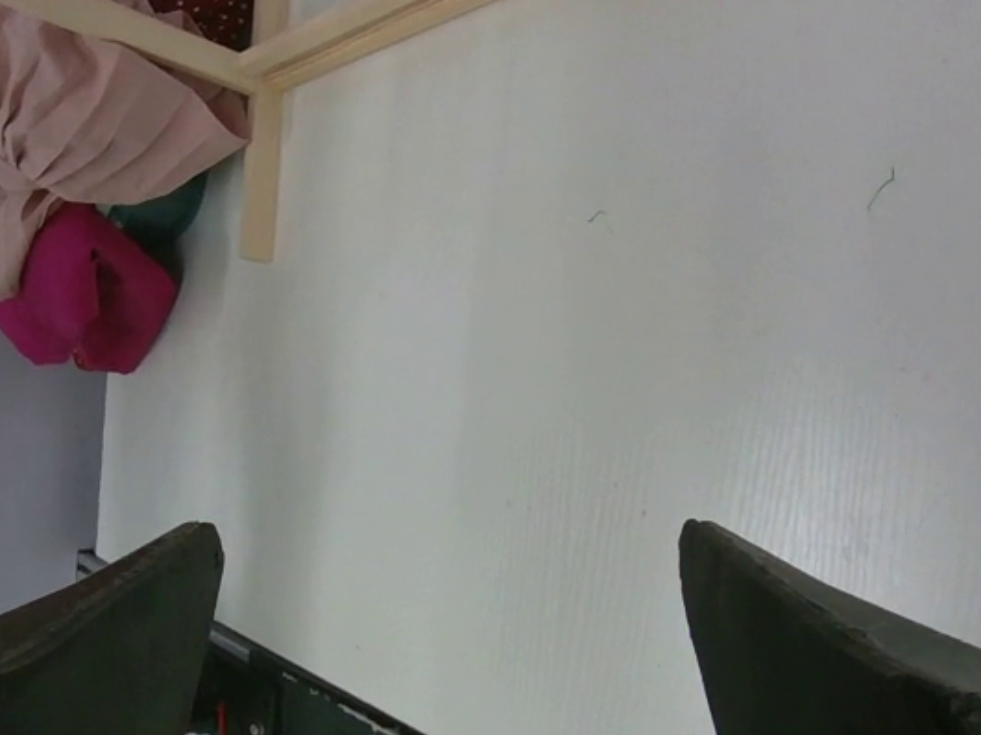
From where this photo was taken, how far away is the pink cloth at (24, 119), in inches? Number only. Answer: 21.1
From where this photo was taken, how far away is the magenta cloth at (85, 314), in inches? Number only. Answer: 24.3
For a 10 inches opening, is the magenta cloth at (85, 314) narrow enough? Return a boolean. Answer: True
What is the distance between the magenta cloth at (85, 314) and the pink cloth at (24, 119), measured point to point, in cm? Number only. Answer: 14.5
